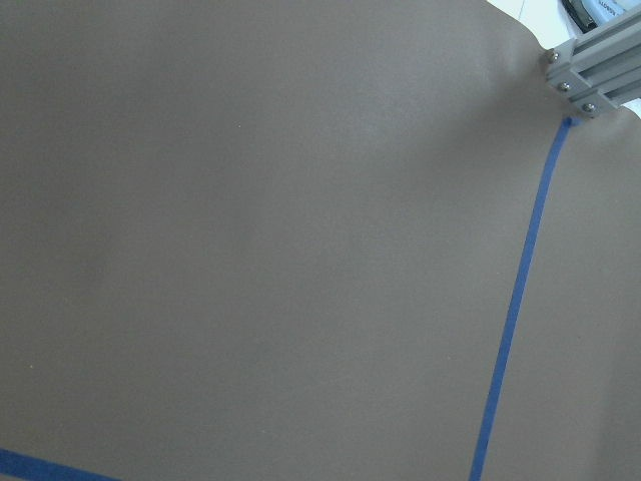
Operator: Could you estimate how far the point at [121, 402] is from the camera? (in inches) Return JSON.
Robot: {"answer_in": 9.3}
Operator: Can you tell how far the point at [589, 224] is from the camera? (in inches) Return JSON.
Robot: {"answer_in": 15.5}
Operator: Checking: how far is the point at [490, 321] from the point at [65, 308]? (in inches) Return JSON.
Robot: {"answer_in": 10.8}
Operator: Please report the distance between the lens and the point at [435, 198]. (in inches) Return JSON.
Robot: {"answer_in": 13.0}
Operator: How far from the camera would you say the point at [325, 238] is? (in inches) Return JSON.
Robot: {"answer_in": 11.5}
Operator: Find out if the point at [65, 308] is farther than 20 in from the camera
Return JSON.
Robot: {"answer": false}
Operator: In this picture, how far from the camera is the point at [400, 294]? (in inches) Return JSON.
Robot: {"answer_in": 12.2}
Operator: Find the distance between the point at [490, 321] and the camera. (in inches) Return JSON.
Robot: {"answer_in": 13.3}
